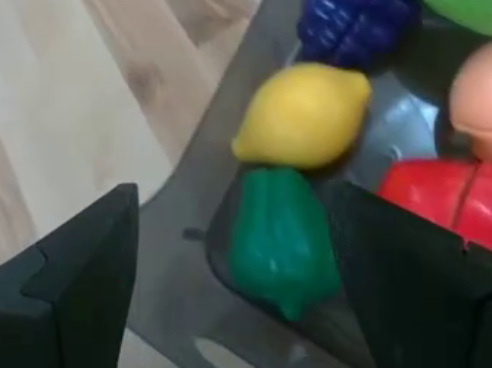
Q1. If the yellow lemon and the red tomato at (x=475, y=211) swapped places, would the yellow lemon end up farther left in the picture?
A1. No

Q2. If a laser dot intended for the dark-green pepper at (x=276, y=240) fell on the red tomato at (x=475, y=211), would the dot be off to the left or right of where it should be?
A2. Right

